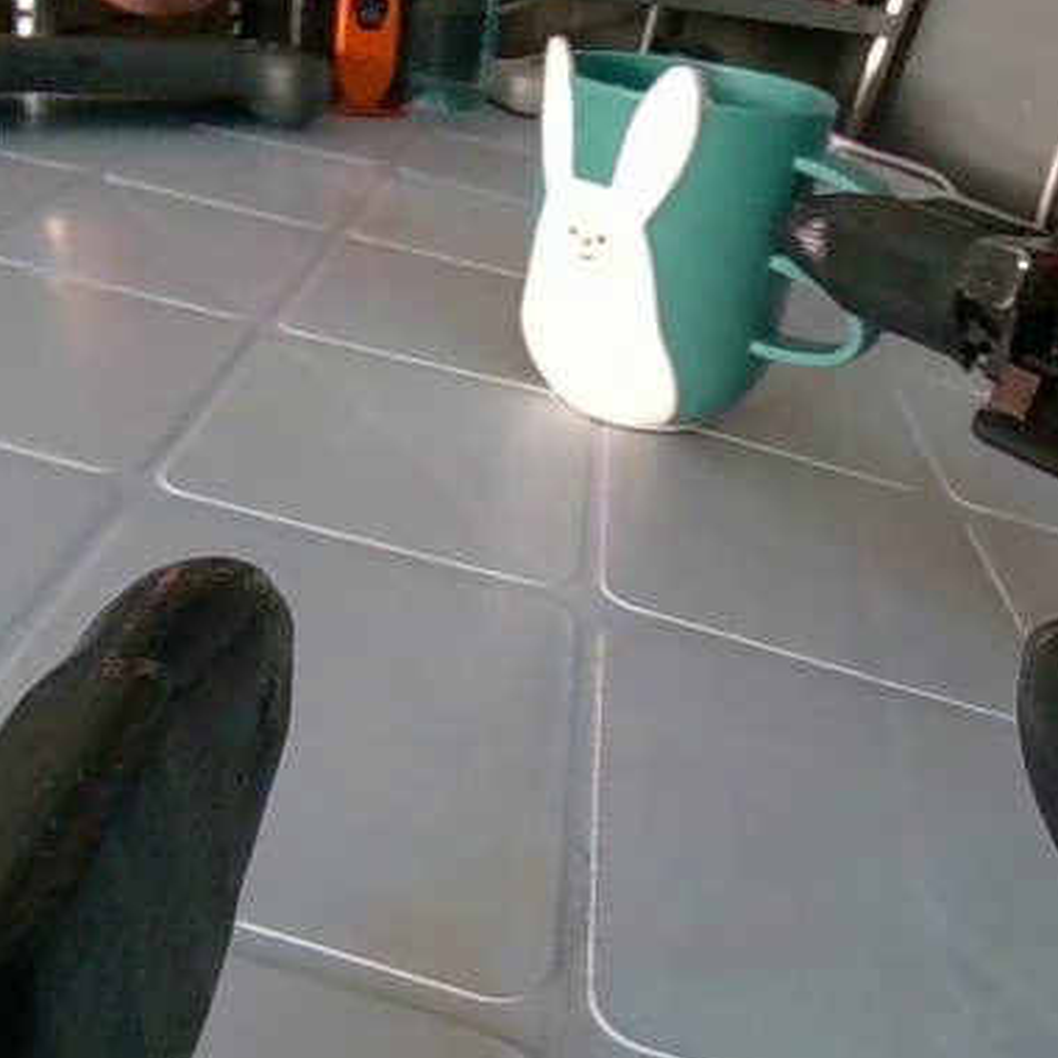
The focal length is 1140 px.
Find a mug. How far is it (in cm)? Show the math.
Location: (666, 235)
Edge pixels: (684, 428), (717, 65)
Apparent span = sqrt((717 - 684)^2 + (428 - 65)^2) = 364 px
True span ≈ 10.4 cm
Distance from the camera = focal length * true span / apparent span = 1140 * 10.4 / 364 = 32.6 cm
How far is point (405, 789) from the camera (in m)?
0.196
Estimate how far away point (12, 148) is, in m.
0.469
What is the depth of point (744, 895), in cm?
19.1
